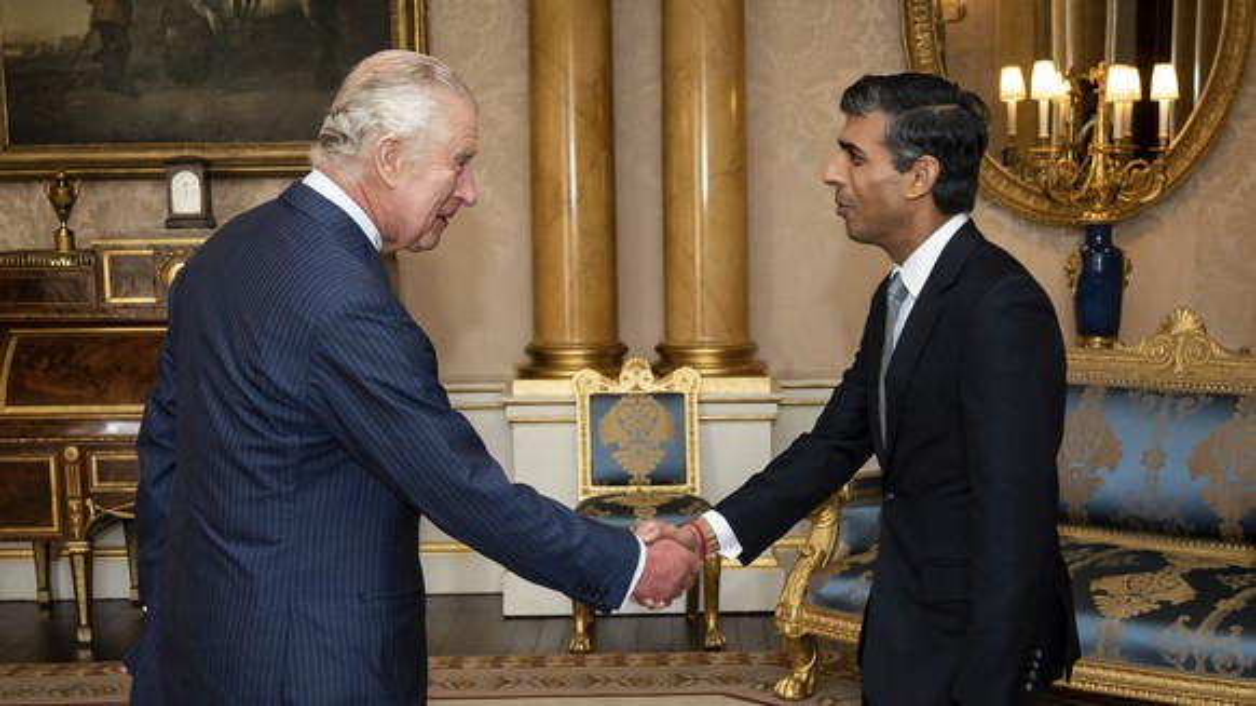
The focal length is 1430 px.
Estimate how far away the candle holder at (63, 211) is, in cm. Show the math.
Edges: (64, 171), (61, 255)
True size ~ 35.3 cm
Apparent size = sqrt((64 - 61)**2 + (255 - 171)**2) = 84 px
Distance = focal length * true size / apparent size = 1430 * 35.3 / 84 = 600.9 cm
